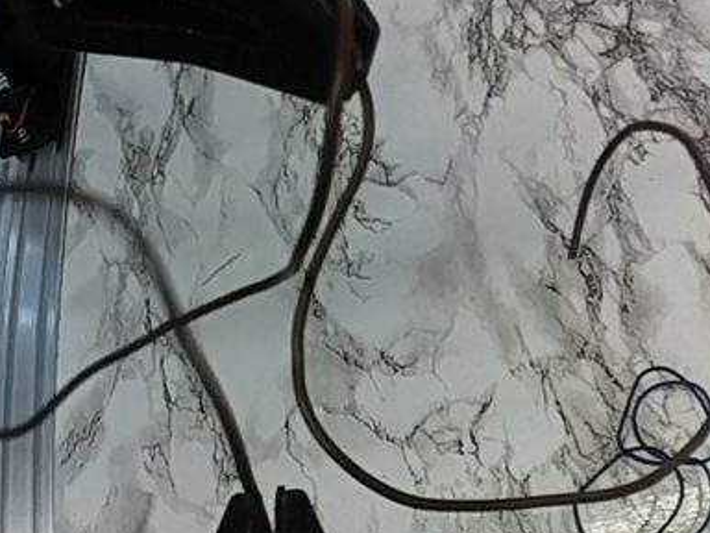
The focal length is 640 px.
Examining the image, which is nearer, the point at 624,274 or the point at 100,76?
the point at 624,274

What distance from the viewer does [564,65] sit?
0.342m

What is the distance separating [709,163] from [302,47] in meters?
0.274

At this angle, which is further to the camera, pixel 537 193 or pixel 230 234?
pixel 230 234

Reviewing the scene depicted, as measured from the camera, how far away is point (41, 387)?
366 mm

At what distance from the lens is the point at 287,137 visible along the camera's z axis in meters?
0.384

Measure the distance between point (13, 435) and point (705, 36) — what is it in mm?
485

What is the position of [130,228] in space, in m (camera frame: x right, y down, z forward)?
(-0.145, -0.023, 0.395)

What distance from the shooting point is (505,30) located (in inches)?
14.33

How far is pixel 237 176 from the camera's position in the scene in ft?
1.258

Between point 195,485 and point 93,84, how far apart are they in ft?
1.102

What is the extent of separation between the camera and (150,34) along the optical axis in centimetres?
11.1

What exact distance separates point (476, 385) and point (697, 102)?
0.191 meters

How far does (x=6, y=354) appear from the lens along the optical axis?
0.387m

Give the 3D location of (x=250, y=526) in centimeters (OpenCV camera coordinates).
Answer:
(-1.4, 3.7, 8.4)

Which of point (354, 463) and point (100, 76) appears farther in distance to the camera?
point (100, 76)

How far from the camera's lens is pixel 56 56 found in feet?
1.595
